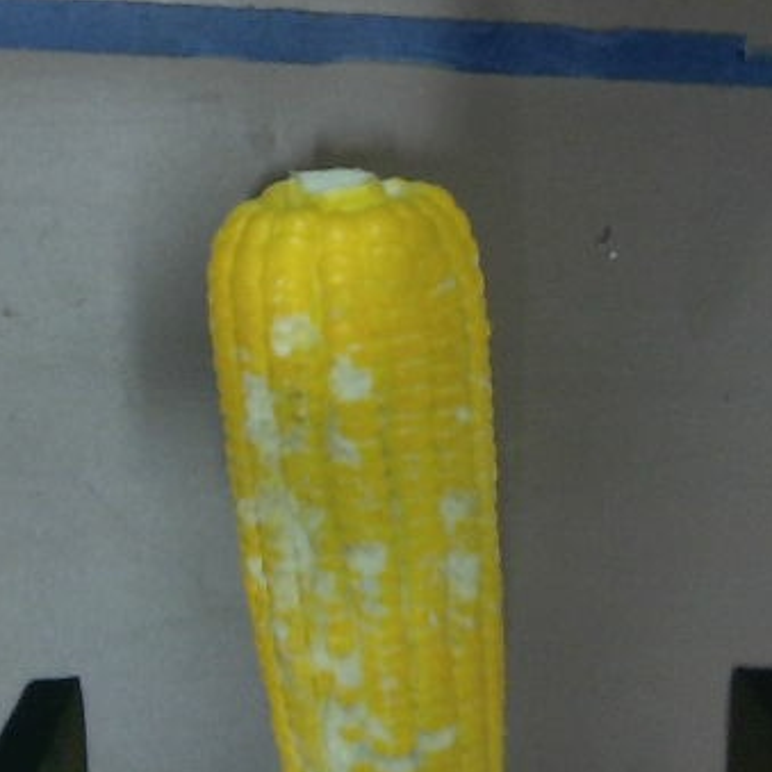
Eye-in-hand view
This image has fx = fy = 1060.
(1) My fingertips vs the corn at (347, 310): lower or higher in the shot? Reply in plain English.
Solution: The fingertips are lower in the shot.
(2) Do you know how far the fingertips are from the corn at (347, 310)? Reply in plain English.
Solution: My estimate: 2.4 inches.
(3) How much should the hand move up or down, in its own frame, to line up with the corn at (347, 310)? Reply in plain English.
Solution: You'd move 2.3 inches up.
